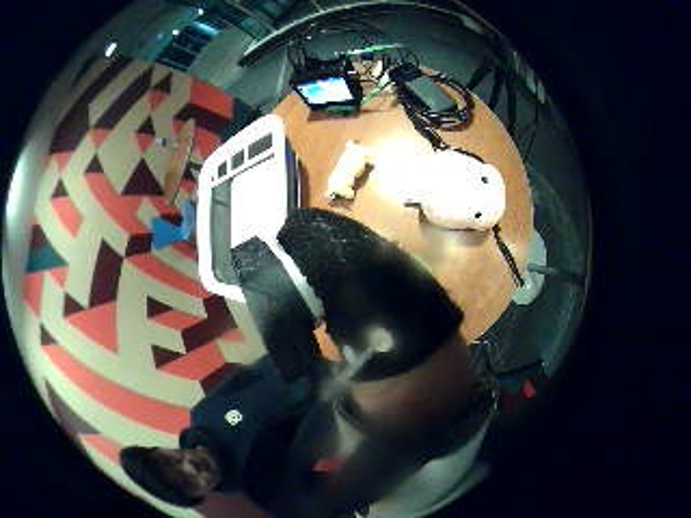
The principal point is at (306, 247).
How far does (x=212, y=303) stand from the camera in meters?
1.67

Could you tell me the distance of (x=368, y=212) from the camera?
30.8 cm

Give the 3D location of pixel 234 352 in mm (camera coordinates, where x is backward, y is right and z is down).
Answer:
(-1242, -631, 925)

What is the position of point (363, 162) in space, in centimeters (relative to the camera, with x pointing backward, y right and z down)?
(-27.2, 10.3, -15.3)

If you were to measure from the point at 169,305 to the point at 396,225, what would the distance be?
1.93m

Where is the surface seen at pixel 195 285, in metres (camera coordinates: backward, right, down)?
(-1.725, -1.310, 0.453)

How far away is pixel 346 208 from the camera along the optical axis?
0.33 metres

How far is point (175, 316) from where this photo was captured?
4.134ft

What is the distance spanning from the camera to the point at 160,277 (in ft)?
4.89

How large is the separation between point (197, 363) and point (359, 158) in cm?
158.4

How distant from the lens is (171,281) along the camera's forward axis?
1.55 m

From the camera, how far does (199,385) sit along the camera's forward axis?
2.684 ft

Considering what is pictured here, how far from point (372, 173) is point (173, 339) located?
171.8 cm

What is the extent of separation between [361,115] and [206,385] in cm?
161.8

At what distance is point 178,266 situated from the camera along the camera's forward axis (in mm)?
1780

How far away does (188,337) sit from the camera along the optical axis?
1154 millimetres
